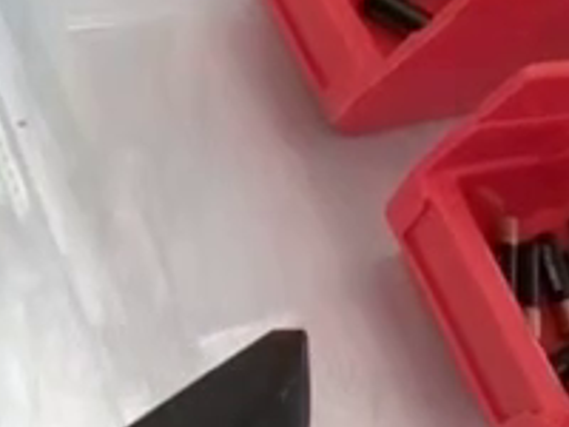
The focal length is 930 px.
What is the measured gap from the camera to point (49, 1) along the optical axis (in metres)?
0.348

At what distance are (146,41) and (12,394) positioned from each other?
14.3 cm

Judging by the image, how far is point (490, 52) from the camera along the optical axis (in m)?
0.327

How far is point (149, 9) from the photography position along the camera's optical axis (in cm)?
36.2

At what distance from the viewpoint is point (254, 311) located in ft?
1.022

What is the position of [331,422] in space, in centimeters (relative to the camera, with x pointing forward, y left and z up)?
(30.0, -1.6, -6.8)

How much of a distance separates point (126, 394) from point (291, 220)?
0.088 m

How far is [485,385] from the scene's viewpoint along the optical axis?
29.2 centimetres

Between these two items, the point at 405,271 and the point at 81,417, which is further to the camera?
the point at 405,271

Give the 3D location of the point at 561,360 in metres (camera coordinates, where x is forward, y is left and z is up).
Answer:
(0.335, -0.104, -0.055)

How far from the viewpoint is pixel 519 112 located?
28.2cm

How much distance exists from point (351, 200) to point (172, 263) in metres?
0.076

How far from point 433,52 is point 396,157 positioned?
0.236 ft

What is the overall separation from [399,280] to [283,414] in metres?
0.254

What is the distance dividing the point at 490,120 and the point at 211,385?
20.9cm

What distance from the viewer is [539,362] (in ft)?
0.903

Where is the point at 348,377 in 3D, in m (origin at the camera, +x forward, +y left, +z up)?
(0.310, -0.022, -0.055)

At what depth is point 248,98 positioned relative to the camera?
35.7 cm

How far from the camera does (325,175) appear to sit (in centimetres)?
35.1
